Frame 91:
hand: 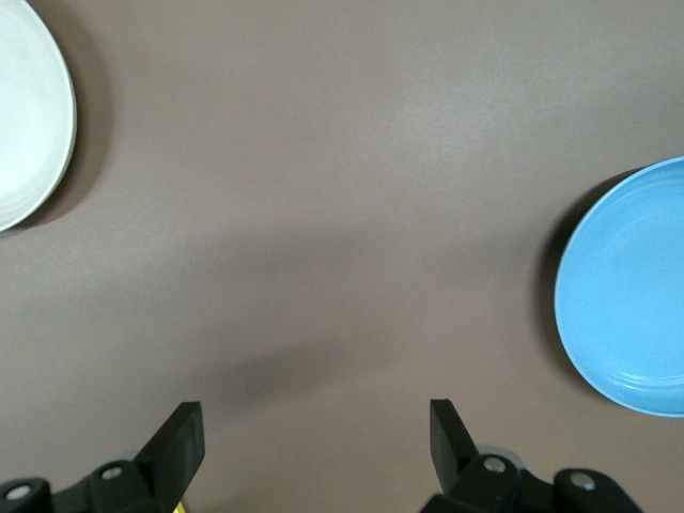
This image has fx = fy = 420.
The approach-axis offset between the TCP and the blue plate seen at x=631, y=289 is 157 millimetres.
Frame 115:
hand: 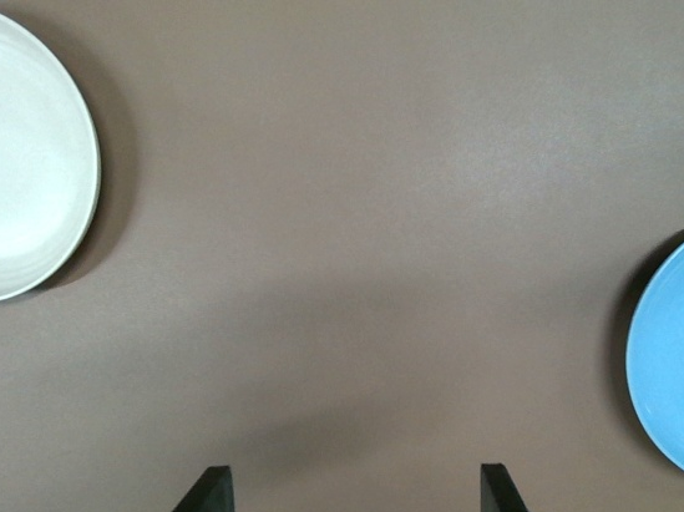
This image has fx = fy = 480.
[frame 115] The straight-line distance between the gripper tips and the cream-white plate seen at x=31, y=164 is 340 millimetres.
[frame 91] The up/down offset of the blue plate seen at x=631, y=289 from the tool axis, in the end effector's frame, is 17 millimetres up.
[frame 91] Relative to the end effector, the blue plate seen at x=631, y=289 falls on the right.
